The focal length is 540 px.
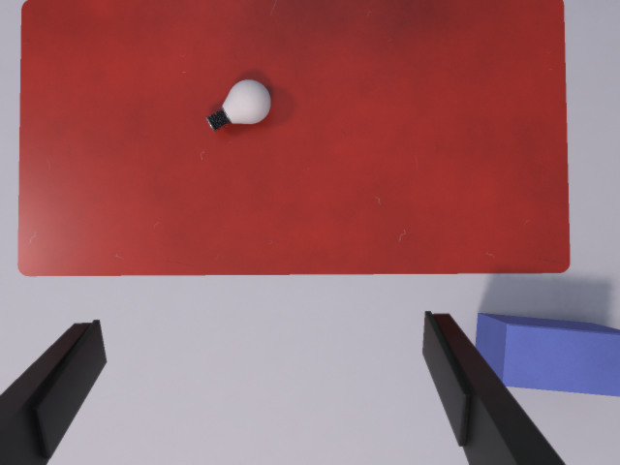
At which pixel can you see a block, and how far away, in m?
(550, 354), 0.322 m

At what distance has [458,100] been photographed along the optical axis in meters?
0.388

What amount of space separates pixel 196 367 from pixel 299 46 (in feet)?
0.800

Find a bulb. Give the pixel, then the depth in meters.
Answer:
(242, 106), 0.360 meters

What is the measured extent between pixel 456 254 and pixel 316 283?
0.337ft

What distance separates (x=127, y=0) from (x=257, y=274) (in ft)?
0.728

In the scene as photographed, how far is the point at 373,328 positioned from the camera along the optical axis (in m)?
0.383

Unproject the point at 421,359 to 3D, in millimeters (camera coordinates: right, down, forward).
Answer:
(80, 91, 381)

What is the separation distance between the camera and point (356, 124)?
38.8cm

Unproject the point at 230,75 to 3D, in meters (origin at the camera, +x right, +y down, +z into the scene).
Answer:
(-0.058, -0.114, 0.390)

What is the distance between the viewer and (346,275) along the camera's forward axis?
0.384 m

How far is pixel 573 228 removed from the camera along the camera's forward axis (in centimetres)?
38.4

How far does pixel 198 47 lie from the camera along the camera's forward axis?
0.391 m

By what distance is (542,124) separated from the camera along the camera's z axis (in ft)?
1.269

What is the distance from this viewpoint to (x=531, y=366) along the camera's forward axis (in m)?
0.322

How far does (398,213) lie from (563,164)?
0.124m
